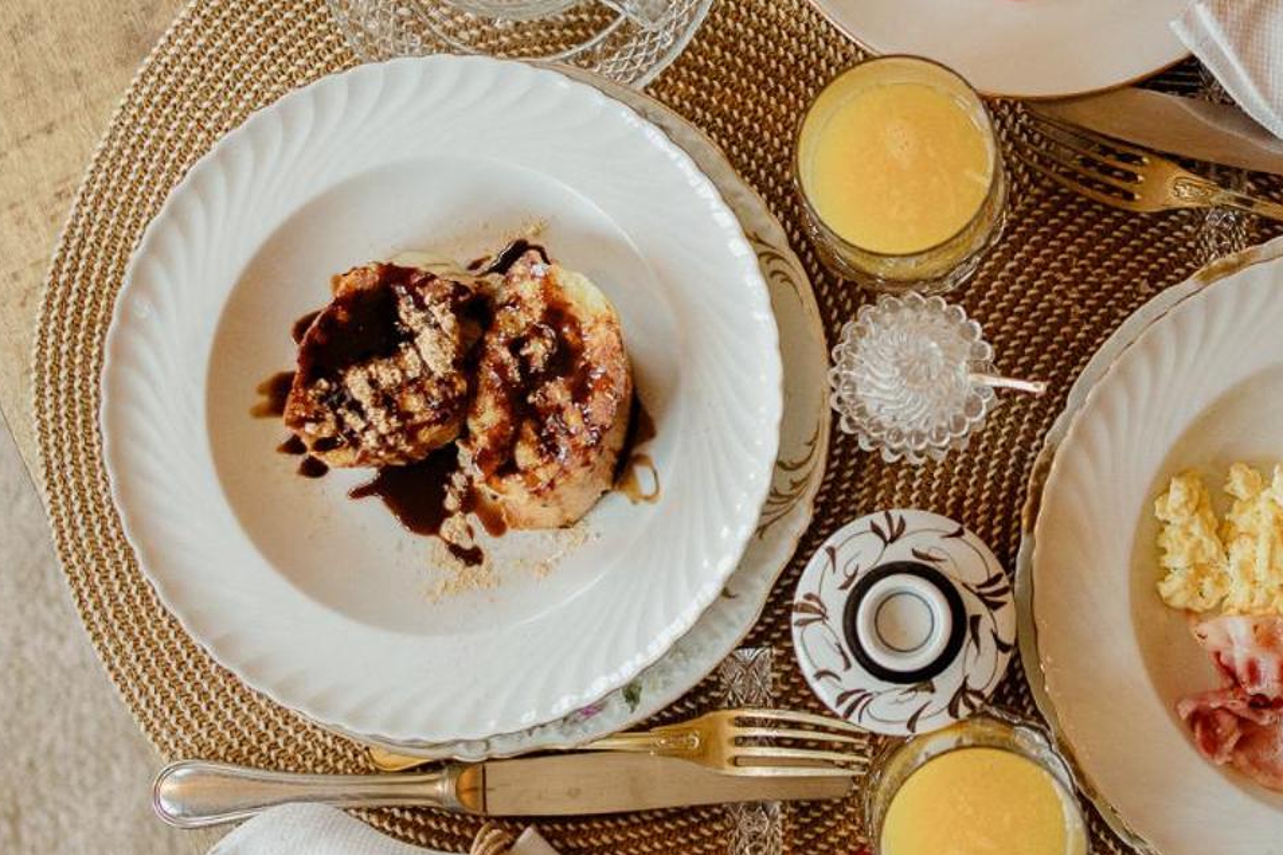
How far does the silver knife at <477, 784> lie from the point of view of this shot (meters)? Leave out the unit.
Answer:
0.790
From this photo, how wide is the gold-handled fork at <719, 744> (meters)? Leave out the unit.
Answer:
0.020
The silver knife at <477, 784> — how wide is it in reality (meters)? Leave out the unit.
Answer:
0.018
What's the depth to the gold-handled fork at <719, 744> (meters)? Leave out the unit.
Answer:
0.794
